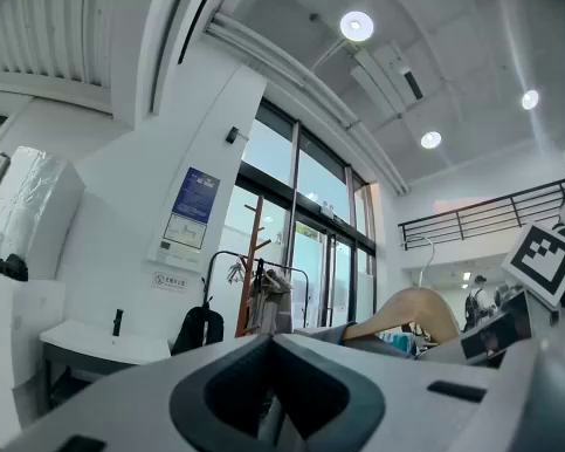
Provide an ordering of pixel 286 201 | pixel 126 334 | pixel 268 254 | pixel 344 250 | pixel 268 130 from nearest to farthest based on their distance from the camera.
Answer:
pixel 126 334, pixel 268 254, pixel 286 201, pixel 268 130, pixel 344 250

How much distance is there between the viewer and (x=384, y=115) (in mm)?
3910

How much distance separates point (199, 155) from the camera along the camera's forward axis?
1504 mm

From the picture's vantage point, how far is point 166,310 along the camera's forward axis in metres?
1.025

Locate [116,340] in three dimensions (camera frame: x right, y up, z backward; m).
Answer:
(-0.999, -0.658, -0.664)

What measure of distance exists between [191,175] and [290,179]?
1589mm

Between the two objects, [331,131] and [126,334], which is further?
[331,131]

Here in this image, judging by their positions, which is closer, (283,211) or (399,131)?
(283,211)

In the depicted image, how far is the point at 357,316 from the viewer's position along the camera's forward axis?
2948 millimetres

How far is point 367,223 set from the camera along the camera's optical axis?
4212 millimetres

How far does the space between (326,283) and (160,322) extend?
225.8cm

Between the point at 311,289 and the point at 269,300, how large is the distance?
1.137m

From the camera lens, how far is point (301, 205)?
2579 mm

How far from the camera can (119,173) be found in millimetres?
1033

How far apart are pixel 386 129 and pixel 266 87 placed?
3.421 m

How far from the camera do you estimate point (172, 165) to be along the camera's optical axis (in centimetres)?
132.4

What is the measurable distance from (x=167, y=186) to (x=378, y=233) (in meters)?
4.378

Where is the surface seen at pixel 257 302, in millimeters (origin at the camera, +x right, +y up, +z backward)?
(-219, -691, -1485)

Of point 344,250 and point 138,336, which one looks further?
point 344,250

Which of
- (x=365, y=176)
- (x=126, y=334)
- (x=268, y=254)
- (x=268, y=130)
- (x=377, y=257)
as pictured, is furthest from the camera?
(x=365, y=176)

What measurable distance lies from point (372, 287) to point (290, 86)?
14.394 ft

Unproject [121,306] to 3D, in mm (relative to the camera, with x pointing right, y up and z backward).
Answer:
(-1078, -506, -830)

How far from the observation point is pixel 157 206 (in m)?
1.168
